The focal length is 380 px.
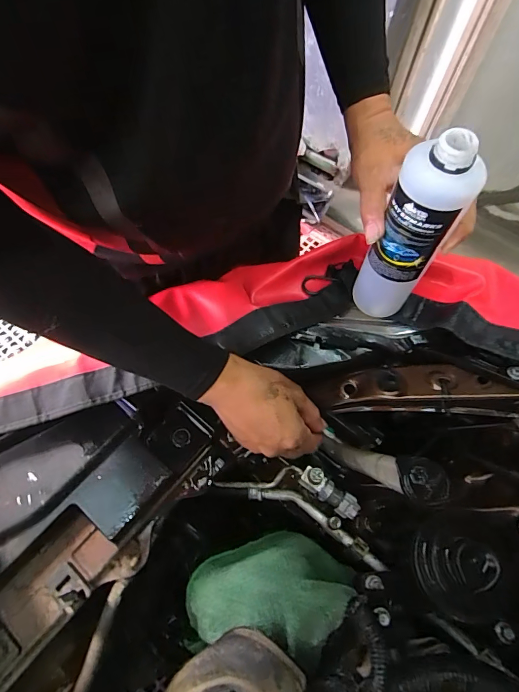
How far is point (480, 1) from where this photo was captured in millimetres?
1053

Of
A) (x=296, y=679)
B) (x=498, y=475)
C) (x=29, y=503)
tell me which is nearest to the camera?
(x=296, y=679)

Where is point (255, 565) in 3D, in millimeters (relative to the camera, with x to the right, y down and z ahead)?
(-4, 255, 440)

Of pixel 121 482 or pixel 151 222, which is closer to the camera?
pixel 151 222

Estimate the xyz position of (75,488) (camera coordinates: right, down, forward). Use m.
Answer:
(-0.198, 0.153, 0.408)

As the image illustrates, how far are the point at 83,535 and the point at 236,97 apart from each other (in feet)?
1.47

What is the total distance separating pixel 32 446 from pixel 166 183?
32.6 centimetres

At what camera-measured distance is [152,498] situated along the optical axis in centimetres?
43.8

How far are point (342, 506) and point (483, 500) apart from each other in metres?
0.18

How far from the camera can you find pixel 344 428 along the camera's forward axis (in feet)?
1.69

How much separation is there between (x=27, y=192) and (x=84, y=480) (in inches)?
11.44

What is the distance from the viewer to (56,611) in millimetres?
382

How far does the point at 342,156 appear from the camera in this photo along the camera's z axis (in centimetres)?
168.2

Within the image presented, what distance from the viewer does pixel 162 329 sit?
1.223 ft

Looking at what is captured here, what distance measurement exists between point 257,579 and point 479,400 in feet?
1.01

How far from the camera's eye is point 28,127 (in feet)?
0.73

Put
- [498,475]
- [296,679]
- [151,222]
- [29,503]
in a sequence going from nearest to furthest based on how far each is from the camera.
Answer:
[151,222] → [296,679] → [29,503] → [498,475]

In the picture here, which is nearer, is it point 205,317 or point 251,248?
point 205,317

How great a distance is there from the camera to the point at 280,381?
1.259 ft

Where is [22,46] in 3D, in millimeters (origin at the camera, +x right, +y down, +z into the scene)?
(-114, -144, 182)

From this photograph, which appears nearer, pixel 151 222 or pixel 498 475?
pixel 151 222

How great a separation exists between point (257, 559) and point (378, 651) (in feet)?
0.54

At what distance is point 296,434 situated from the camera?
1.214 ft
